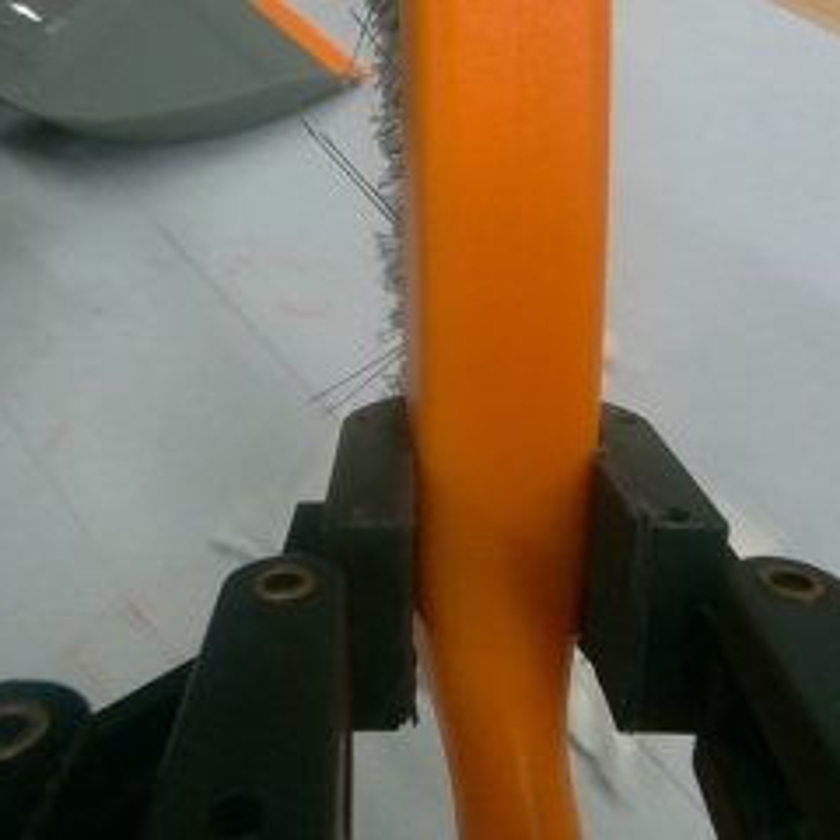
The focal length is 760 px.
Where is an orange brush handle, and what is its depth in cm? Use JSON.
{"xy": [502, 57], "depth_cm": 8.1}
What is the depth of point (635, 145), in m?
0.327
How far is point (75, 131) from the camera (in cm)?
33.5
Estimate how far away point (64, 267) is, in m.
0.318
